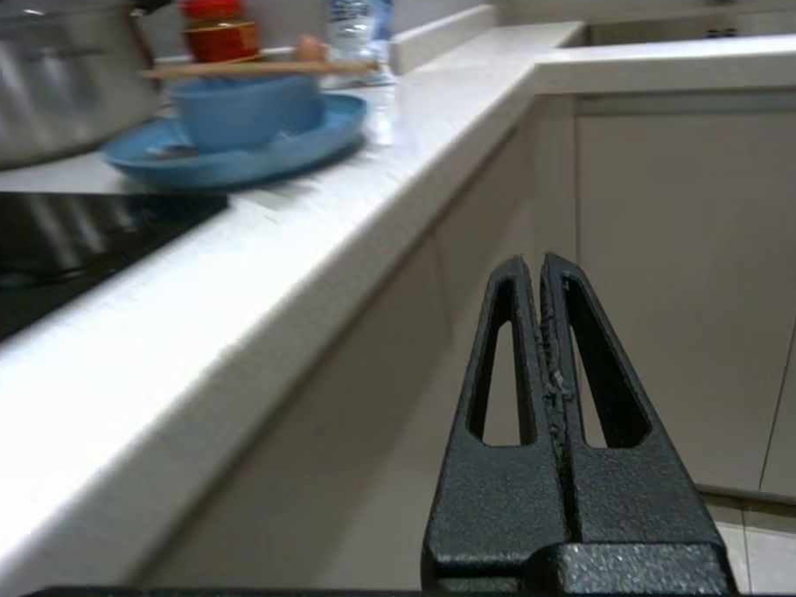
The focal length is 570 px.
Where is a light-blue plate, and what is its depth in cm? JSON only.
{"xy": [239, 168], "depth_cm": 38.7}
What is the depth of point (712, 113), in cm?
70.3
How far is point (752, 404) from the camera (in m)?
0.920
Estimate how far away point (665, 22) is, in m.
1.054
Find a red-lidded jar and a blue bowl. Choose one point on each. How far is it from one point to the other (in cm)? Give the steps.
Red-lidded jar: pixel (219, 32), depth ≈ 68.5 cm
Blue bowl: pixel (239, 111), depth ≈ 39.4 cm
Difference across the image ≈ 24.2 cm
Depth difference = 68.5 − 39.4 = 29.1 cm
Straight-line distance = √(difference across the image² + depth difference²) = √(24.2² + 29.1²) = 37.8 cm
